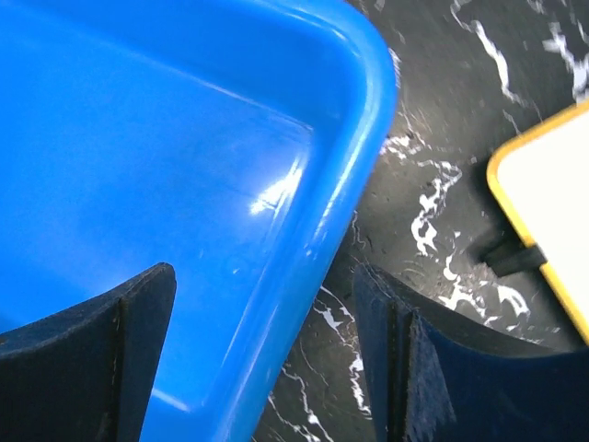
> I need to know which is nearer the camera, point 319,40 or point 214,81.
point 319,40
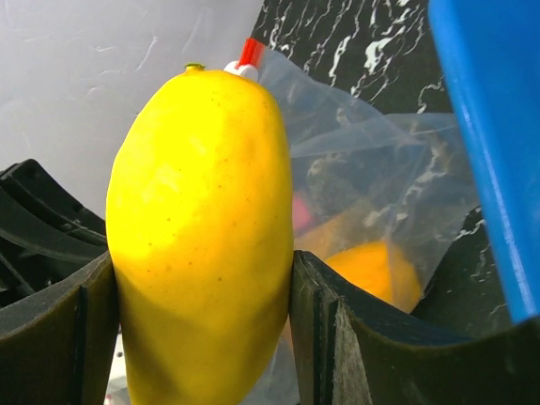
> I need to know which is nearer the camera, point 477,302 or point 34,179.
point 34,179
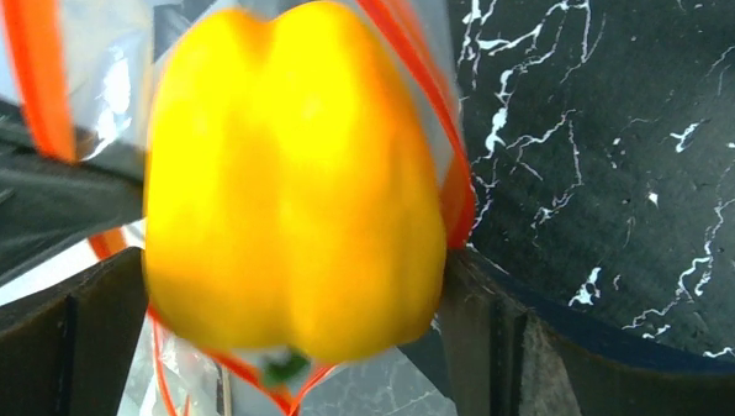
> I need to know which is nearer the camera, point 217,174 or point 731,217.
point 217,174
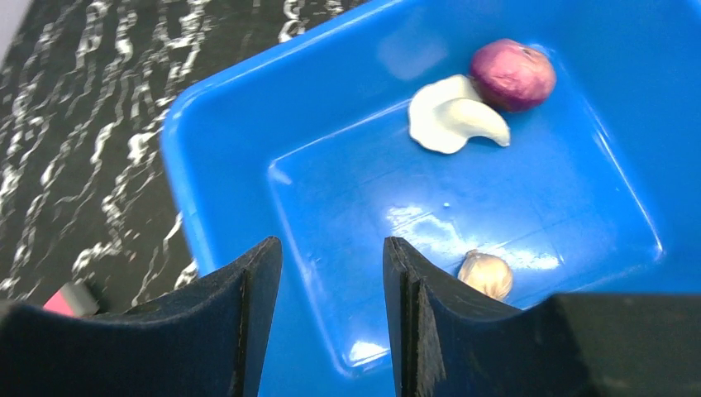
> I need to know which is nearer the camera, point 243,25 or point 512,236.
point 512,236
